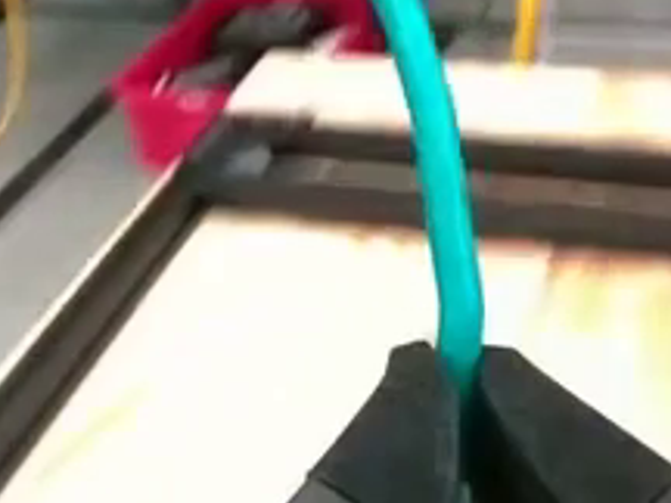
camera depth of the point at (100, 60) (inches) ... 106
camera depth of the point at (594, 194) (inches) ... 20
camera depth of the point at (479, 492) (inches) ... 4
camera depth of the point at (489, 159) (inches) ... 21
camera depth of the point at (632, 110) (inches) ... 23
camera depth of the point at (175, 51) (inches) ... 90
